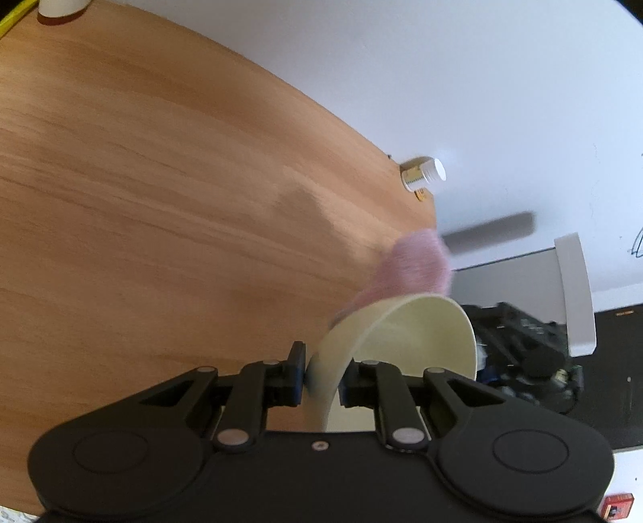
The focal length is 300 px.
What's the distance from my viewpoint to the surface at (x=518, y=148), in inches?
15.3in.
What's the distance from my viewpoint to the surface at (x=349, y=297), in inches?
13.2in.
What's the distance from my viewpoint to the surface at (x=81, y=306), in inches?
5.9in.
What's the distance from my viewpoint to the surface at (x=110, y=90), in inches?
6.8in.
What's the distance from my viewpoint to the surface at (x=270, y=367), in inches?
3.8in.
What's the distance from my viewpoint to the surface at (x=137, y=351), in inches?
6.8in.
